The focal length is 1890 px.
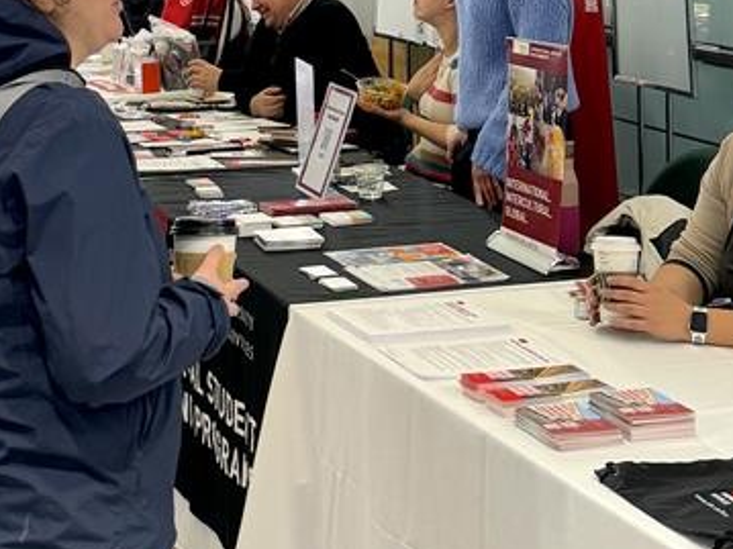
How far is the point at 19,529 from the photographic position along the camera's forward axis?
1.88 metres

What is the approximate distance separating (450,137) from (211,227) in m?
2.85

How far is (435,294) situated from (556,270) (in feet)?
1.00

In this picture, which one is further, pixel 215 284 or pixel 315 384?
pixel 315 384

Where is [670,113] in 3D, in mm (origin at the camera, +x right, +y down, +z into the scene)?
(1010, -536, 6262)

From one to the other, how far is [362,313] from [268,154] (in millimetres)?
2098

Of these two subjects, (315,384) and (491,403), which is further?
(315,384)

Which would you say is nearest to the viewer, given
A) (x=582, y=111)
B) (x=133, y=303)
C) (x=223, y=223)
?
(x=133, y=303)

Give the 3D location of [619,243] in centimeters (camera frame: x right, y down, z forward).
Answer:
(41, -5, 308)

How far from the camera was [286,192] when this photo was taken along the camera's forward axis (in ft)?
15.2

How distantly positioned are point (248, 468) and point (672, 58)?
2.66 meters

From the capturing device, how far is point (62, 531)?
6.16 feet

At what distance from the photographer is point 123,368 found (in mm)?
1840

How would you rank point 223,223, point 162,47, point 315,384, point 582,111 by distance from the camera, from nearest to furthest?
point 223,223
point 315,384
point 582,111
point 162,47

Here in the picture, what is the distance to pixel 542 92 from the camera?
11.7ft

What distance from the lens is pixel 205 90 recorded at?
22.4 ft

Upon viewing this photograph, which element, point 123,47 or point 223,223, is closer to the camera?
point 223,223

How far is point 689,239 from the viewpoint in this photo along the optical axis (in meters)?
3.57

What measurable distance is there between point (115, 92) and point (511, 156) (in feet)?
11.2

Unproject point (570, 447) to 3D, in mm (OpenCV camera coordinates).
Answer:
(268, 227, 2507)

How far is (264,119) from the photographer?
6147mm

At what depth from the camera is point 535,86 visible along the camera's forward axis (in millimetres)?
3586

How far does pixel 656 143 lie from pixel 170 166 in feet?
6.57
